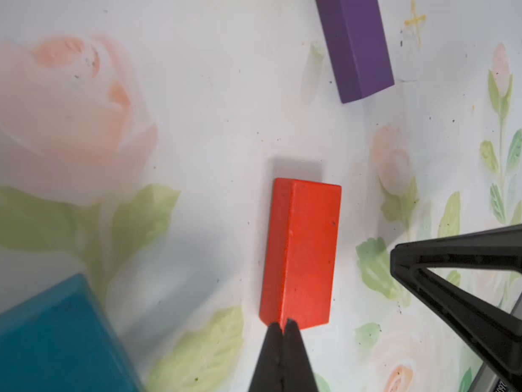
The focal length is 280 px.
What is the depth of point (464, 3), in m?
0.226
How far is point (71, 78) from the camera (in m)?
0.089
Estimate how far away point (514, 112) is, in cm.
29.2
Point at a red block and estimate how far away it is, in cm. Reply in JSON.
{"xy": [304, 216], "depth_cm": 12.1}
